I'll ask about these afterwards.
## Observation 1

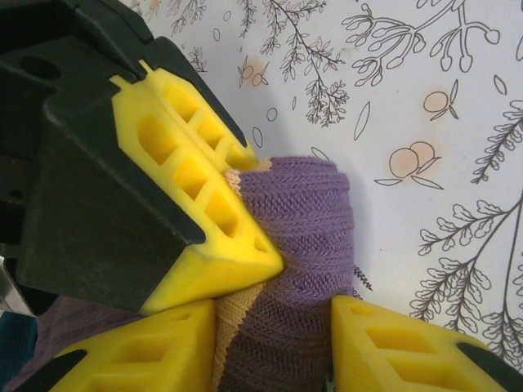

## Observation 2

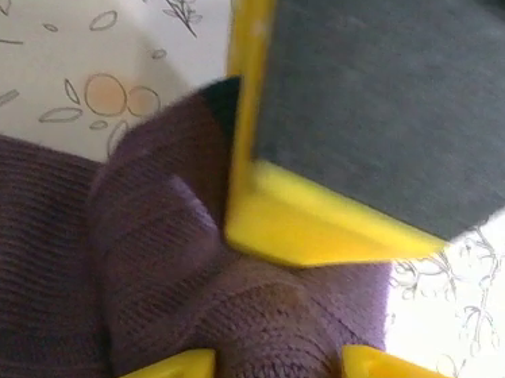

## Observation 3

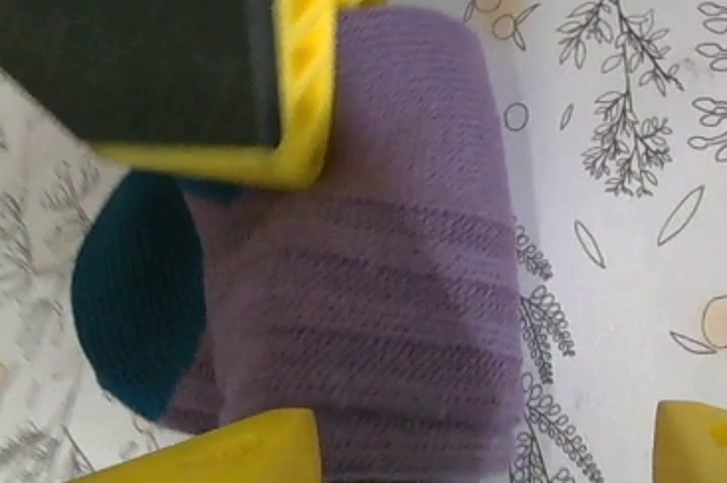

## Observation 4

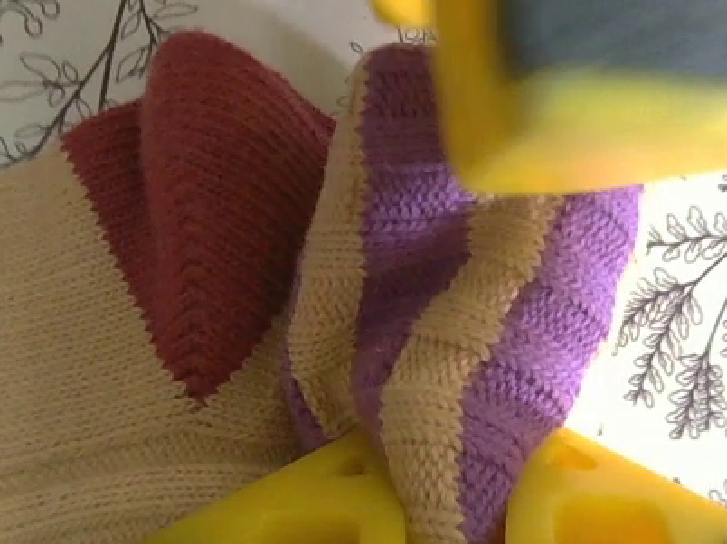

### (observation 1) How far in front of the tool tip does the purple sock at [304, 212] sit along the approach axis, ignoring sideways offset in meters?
Ignoring sideways offset, the purple sock at [304, 212] is ahead of the fingertips along the gripper's axis by 0.006 metres.

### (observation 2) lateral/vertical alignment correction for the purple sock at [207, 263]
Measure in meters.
For the TCP to aim directly at the purple sock at [207, 263], the required in-plane correction is 0.012 metres to the left and 0.019 metres up.

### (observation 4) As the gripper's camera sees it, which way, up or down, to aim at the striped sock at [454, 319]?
To face the striped sock at [454, 319] head-on, the arm should shift in its camera frame up.

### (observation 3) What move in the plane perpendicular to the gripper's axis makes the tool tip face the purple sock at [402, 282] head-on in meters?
To face the purple sock at [402, 282] head-on, the hand should translate 0.012 metres to the left and 0.000 metres up.

